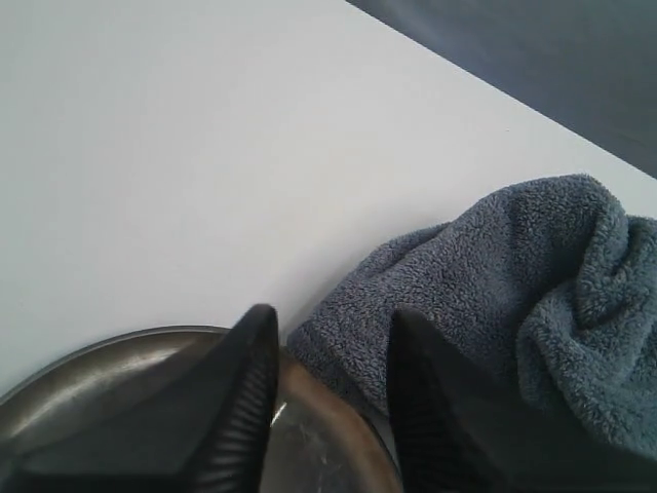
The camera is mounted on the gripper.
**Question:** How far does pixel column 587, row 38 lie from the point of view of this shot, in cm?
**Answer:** 92.1 centimetres.

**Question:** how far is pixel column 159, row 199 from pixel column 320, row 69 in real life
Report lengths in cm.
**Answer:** It comes to 19.7 centimetres.

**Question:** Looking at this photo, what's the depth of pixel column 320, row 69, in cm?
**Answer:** Approximately 47.1 centimetres.

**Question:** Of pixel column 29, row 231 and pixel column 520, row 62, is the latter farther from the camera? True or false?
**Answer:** true

